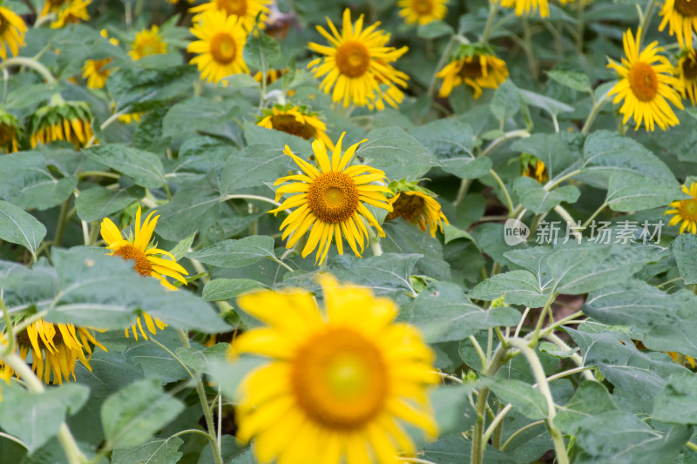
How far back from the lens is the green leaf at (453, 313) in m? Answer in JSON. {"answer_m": 1.22}
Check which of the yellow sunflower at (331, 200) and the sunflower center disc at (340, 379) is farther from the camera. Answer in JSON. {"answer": "yellow sunflower"}
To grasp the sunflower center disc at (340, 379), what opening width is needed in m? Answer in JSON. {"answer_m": 0.09}
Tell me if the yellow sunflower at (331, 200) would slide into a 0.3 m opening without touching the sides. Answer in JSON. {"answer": true}
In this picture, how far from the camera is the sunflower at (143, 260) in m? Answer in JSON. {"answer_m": 1.49}
